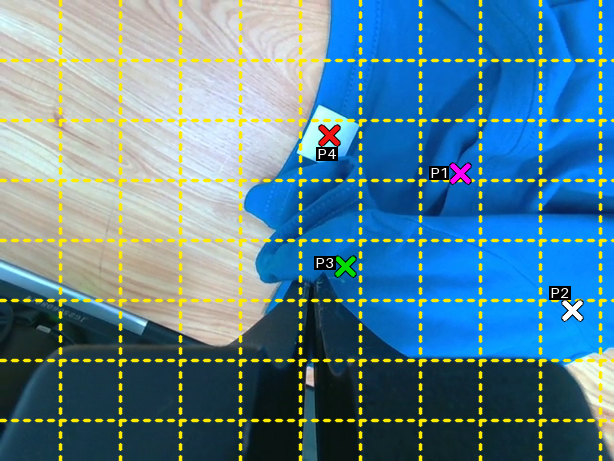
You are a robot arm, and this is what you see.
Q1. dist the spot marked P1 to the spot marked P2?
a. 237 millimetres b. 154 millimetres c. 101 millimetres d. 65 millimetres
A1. c

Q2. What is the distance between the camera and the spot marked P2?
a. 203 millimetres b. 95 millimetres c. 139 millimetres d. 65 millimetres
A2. a

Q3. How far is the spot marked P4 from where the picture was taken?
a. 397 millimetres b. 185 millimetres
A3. b

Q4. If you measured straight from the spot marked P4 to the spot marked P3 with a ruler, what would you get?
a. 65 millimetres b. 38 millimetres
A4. a

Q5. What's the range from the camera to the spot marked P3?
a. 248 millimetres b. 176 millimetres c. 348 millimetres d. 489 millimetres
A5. b

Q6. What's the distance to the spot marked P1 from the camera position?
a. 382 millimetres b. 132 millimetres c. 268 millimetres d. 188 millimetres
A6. d

